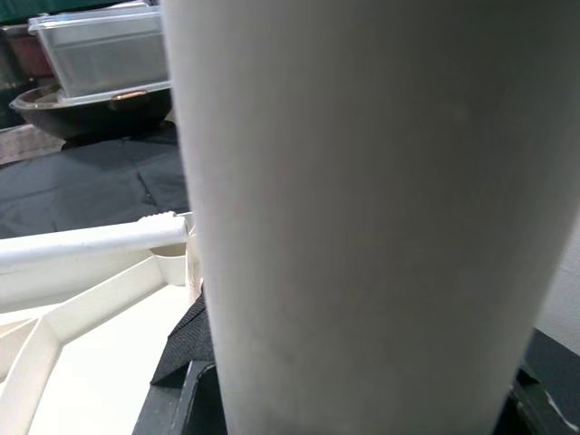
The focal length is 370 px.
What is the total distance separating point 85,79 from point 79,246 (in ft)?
1.747

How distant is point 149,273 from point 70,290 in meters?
0.064

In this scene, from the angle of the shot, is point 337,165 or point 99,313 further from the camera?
point 99,313

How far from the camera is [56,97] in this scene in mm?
790

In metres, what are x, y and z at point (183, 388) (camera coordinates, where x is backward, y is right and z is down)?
(-0.062, -0.018, 0.029)

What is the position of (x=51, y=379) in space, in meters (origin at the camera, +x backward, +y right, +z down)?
(-0.245, -0.158, 0.111)

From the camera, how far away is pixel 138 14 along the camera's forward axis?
2.251 feet

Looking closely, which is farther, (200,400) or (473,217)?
(200,400)

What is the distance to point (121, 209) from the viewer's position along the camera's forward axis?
473mm

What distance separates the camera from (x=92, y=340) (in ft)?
0.887

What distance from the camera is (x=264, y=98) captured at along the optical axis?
4.0 cm

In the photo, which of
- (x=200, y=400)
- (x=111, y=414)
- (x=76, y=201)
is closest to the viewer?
(x=200, y=400)

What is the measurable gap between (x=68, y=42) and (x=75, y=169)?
0.786 ft

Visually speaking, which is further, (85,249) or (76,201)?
(76,201)

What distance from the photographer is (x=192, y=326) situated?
7.3cm

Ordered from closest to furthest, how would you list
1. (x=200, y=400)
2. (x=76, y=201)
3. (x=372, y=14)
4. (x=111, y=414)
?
(x=372, y=14) < (x=200, y=400) < (x=111, y=414) < (x=76, y=201)

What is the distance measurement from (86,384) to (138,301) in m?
0.074

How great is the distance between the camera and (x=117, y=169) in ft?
1.959

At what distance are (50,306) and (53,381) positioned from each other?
0.075 metres

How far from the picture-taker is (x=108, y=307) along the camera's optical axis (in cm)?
29.0

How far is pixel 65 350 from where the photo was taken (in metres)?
0.262

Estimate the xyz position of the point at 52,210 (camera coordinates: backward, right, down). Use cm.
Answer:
(-49.2, -31.8, -0.5)

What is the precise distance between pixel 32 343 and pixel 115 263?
79 millimetres
